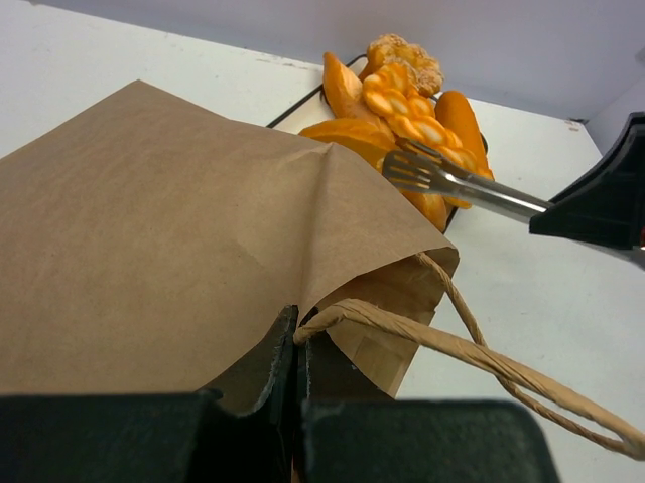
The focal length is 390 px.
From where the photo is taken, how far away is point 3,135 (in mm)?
388

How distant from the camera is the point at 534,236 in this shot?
0.606 m

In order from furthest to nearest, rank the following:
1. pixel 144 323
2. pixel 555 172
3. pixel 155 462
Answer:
1. pixel 555 172
2. pixel 144 323
3. pixel 155 462

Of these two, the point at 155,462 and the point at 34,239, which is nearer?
the point at 155,462

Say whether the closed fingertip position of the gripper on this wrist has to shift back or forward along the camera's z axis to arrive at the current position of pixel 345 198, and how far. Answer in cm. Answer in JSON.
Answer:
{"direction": "forward", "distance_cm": 2.1}

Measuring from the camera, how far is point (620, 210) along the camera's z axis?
1.043 ft

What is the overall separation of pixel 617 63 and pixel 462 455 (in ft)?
3.208

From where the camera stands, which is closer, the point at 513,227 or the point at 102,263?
the point at 102,263

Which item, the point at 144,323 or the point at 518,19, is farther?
the point at 518,19

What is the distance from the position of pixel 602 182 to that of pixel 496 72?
0.497 meters

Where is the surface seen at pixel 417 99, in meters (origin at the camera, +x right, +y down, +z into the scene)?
(0.117, -0.192, 0.517)

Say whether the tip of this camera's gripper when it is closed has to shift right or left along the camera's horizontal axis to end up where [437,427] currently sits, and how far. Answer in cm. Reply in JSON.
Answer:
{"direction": "right", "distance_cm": 1.7}

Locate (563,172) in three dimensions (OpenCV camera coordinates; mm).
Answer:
(441, -135, 731)

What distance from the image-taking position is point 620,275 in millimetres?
636

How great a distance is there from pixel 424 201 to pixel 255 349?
1.400 feet

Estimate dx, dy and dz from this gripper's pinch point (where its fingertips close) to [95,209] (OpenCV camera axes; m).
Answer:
(-0.142, -0.047, 0.102)

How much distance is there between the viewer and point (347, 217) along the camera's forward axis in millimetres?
157

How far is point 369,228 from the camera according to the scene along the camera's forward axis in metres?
0.153

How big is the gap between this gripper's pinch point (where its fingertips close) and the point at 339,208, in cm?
4.4

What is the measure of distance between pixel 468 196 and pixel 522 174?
363 mm

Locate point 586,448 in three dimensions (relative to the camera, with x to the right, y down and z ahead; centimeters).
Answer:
(29.8, 23.6, 45.0)

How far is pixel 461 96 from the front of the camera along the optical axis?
61.6 centimetres

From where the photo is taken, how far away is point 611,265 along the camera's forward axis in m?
0.641

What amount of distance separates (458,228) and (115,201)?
438 millimetres

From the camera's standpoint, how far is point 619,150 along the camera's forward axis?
1.061ft

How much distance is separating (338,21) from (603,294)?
0.581m

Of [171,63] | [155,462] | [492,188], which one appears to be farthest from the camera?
[171,63]
